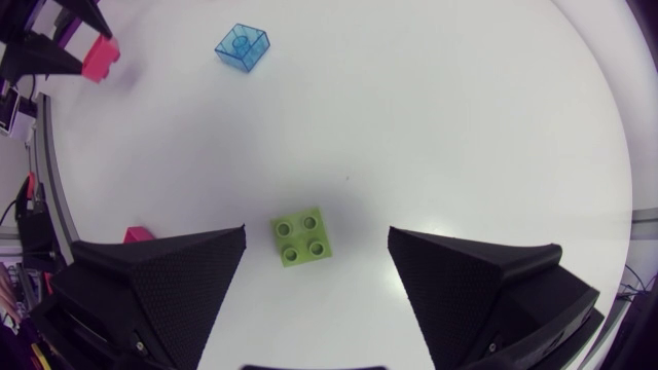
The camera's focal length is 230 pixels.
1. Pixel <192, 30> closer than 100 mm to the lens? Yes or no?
no
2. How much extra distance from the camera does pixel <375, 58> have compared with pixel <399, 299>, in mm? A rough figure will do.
25 mm
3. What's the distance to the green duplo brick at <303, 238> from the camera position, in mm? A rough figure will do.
138 mm
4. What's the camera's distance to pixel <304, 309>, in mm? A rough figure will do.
149 mm
